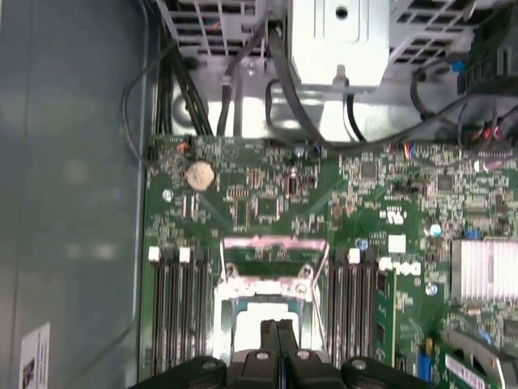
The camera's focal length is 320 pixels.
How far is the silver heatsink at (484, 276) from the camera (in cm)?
23.3
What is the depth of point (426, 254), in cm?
23.5
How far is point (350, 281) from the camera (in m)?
0.23
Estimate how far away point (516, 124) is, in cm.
24.3
